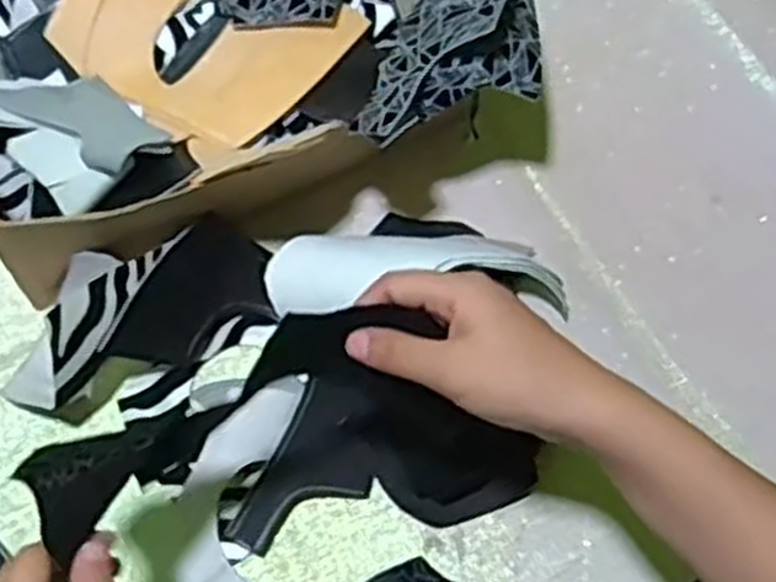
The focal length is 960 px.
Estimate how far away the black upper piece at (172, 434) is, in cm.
42.5
